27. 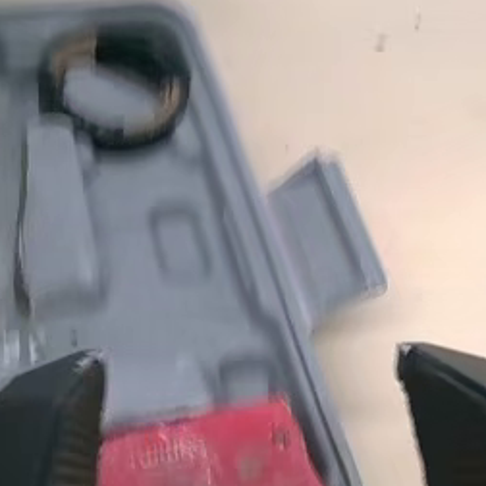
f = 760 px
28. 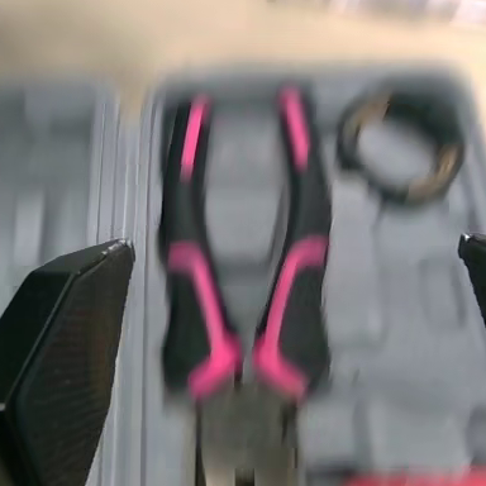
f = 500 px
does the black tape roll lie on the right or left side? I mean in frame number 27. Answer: left
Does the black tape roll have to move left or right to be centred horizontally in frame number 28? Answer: left
